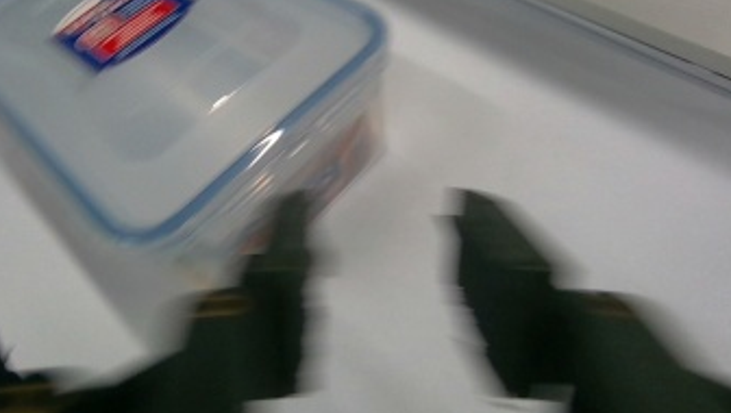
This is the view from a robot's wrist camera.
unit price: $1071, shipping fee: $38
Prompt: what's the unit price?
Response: the unit price is $1071.

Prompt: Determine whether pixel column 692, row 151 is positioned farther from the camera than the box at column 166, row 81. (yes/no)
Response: Yes.

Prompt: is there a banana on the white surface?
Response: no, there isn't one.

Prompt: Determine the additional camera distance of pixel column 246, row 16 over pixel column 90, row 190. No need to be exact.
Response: 0.03 m.

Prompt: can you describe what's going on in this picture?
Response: a clear plastic container with a blue-edged lid sits on a white surface at the upper left. two dark gripper fingers reach in from the bottom, and the whole shot is pretty blurry.

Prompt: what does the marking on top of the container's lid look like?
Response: it's a blue and red label with some white on it.

